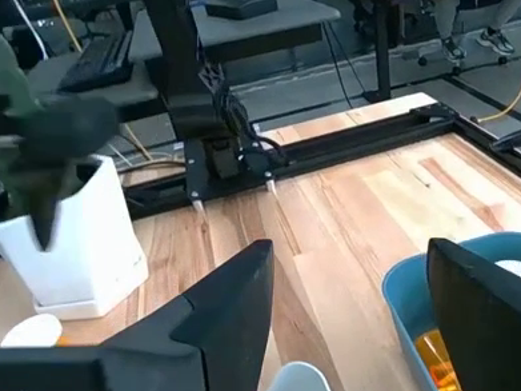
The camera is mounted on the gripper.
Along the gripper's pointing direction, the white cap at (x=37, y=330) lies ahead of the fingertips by 0.201 m.
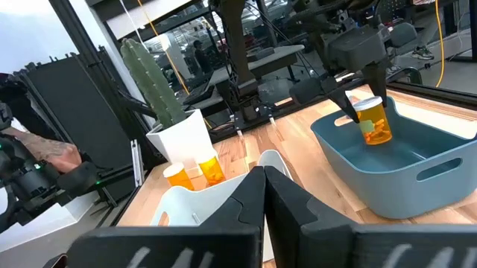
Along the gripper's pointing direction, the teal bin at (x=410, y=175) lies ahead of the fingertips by 0.120 m.
